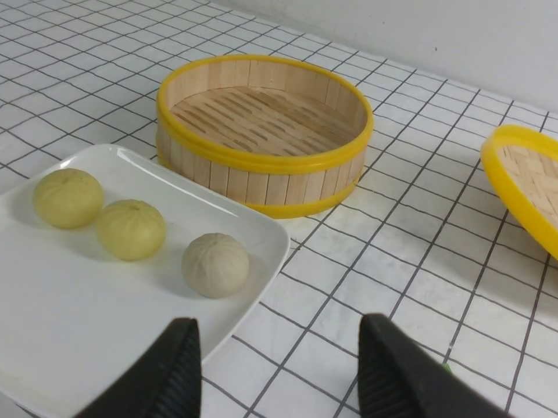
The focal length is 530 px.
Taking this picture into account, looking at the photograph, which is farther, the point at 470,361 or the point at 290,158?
the point at 290,158

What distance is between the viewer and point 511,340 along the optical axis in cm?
41.2

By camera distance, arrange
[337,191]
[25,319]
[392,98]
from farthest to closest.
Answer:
[392,98], [337,191], [25,319]

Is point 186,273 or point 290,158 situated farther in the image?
point 290,158

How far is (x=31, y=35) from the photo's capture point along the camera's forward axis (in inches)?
30.87

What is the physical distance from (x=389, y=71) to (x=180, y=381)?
765 millimetres

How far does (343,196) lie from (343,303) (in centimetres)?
13.9

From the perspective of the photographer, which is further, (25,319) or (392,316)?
(392,316)

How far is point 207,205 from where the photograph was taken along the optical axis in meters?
0.480

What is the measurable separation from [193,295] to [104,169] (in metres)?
0.178

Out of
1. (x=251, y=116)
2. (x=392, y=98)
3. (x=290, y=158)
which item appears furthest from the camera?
(x=392, y=98)

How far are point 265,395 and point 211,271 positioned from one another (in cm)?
9.6

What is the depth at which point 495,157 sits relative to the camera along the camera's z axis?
1.532ft

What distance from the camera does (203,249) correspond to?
0.395 metres

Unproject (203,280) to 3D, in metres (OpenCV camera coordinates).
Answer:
(-0.056, 0.053, 0.391)

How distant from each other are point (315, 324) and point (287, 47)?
21.70 inches

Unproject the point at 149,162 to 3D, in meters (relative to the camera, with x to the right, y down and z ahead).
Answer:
(-0.124, -0.045, 0.503)

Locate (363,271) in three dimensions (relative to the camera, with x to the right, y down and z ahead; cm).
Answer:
(7.2, 5.4, 45.4)

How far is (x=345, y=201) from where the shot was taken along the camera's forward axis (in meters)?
0.532

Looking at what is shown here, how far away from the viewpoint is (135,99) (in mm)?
653

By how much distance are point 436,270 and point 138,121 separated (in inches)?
14.55

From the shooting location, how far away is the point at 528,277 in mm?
471

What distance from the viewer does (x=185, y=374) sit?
9.7cm
